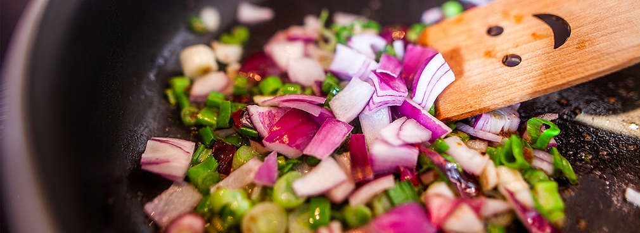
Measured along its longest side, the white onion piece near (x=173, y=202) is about 26 millimetres.
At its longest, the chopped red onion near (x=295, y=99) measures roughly 32 millimetres.
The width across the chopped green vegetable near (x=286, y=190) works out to 15 millimetres.
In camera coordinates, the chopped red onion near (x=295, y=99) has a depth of 222 millimetres.
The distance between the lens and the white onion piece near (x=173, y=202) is 206 millimetres.
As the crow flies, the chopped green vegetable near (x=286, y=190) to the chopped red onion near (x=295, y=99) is 49 millimetres.
